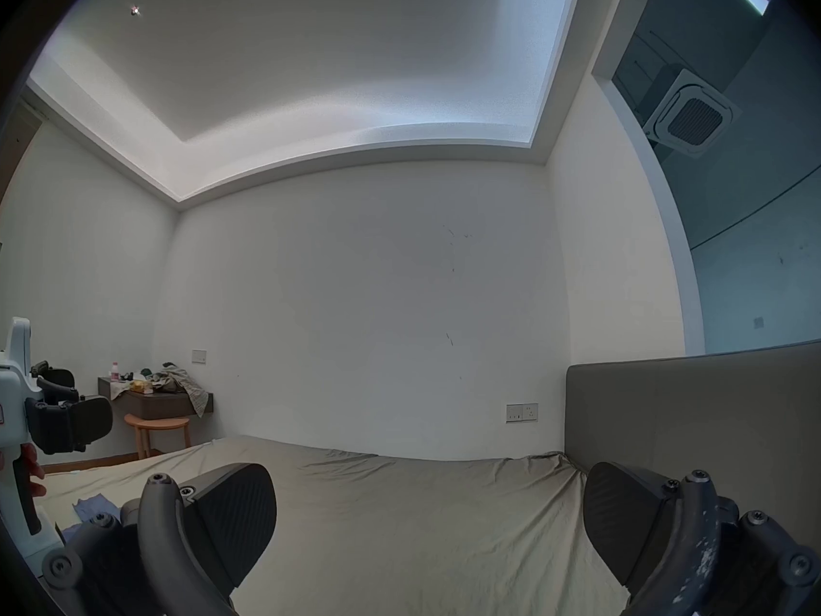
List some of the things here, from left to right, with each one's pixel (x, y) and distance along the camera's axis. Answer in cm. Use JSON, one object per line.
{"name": "white wall socket", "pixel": [514, 412], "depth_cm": 138.1}
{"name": "white wall socket", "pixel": [529, 411], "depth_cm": 137.6}

